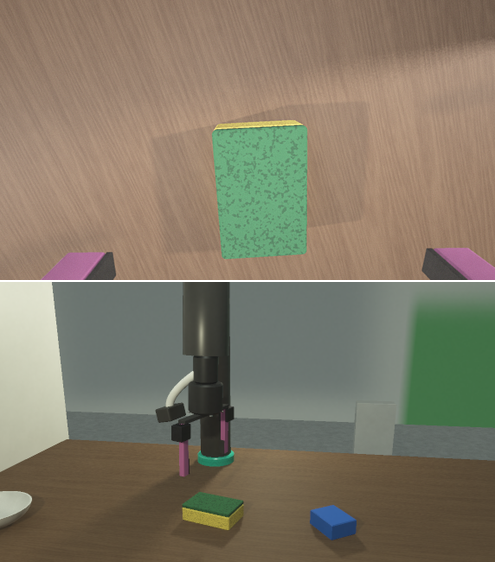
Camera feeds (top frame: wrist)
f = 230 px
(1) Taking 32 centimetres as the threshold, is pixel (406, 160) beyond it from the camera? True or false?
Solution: false
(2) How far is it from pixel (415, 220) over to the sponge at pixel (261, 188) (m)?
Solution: Just about 0.142 metres.
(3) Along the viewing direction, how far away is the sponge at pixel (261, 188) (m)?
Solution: Estimated at 0.152 metres.
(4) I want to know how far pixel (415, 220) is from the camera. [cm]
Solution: It's roughly 19.5 centimetres from the lens.
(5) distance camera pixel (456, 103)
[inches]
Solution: It's roughly 6.9 inches from the lens.
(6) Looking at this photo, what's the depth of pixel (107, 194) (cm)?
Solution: It's 18.2 centimetres away.
